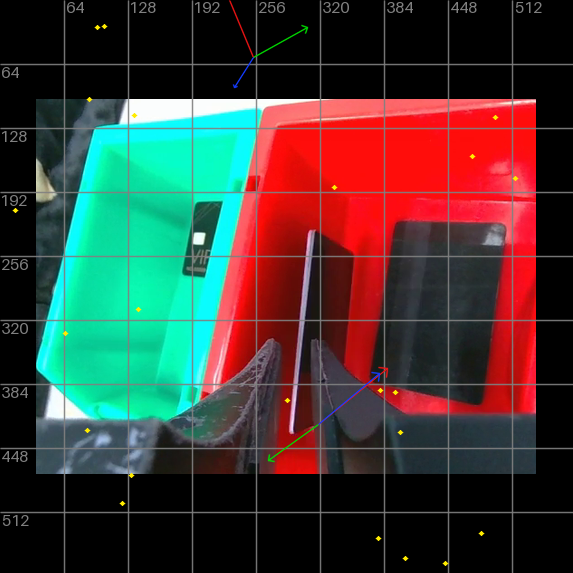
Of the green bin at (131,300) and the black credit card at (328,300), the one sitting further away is the green bin.
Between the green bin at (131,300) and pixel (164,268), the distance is 0.032 metres.
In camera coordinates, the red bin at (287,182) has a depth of 0.171 metres.
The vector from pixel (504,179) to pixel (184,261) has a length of 0.208 metres.
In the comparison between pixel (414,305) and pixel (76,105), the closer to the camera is pixel (414,305).
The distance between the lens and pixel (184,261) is 0.284 metres.
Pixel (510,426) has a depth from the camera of 0.033 metres.
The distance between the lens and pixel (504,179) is 0.158 metres.
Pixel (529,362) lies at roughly 0.104 metres from the camera.
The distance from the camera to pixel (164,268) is 0.273 metres.
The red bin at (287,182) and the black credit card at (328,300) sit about 0.054 metres from each other.
